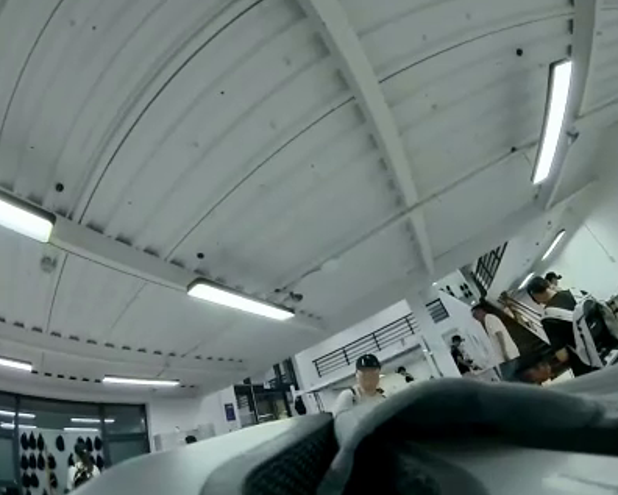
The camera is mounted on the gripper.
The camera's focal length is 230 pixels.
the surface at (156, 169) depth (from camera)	138 centimetres.
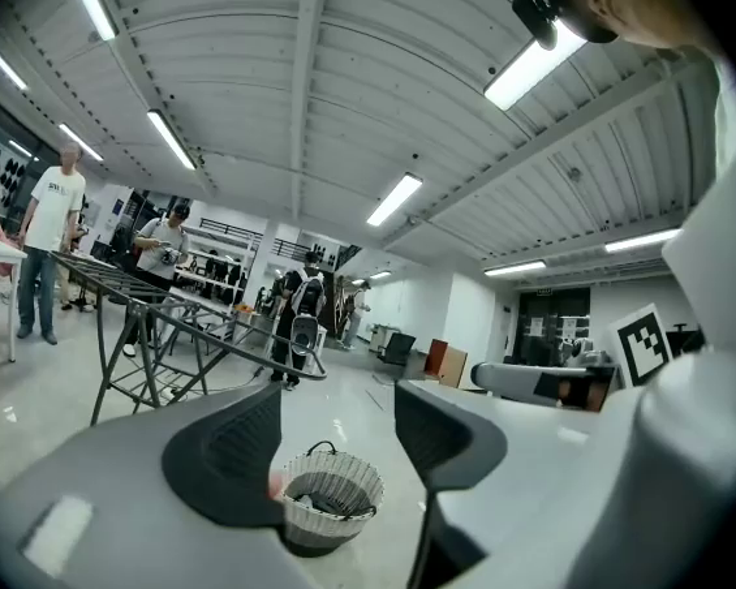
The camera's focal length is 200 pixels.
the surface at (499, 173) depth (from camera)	166 centimetres.
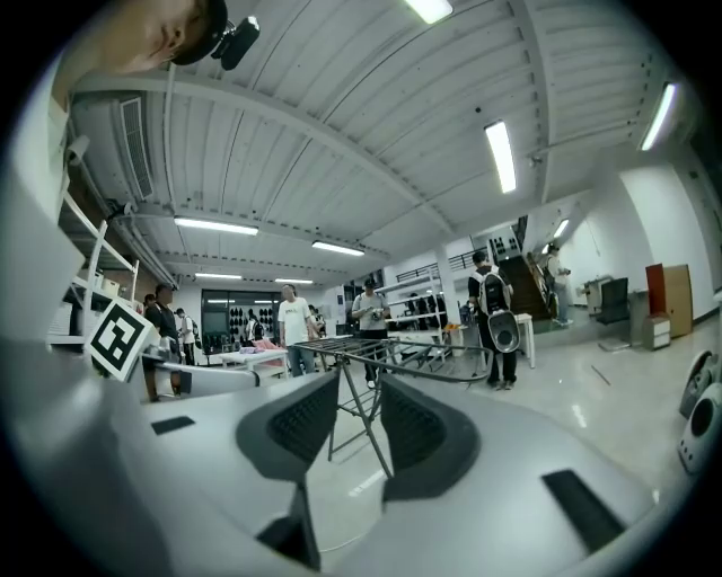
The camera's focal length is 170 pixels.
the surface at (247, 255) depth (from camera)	369 centimetres.
